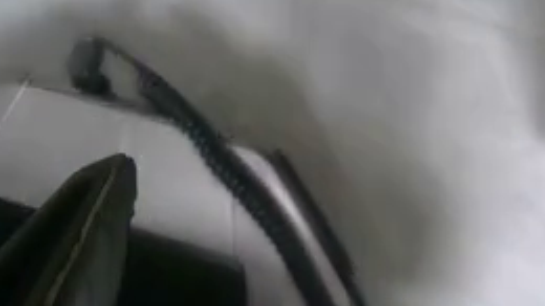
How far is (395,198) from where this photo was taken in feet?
2.535

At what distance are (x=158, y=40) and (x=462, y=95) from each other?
361 mm

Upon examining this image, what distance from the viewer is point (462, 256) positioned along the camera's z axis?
0.756m

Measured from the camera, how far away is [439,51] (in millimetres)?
772

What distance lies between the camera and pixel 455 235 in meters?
0.758

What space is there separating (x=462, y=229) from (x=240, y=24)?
350mm

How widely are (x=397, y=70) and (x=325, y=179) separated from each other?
0.149 meters

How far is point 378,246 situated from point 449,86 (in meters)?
0.198

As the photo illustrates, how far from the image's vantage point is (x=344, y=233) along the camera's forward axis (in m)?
0.779

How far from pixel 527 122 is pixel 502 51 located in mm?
85

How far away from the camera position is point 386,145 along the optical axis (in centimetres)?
77.7

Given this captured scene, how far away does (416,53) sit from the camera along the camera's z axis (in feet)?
2.549

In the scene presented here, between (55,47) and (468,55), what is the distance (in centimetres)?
49.1

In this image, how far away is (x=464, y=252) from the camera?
75.6cm

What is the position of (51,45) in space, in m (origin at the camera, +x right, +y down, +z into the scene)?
(-0.262, -0.129, 0.871)

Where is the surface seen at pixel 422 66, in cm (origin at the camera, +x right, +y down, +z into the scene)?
(17.1, -9.9, 77.4)

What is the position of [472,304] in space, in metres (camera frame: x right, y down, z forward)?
(0.228, 0.172, 0.753)

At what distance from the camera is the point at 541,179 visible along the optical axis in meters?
0.741
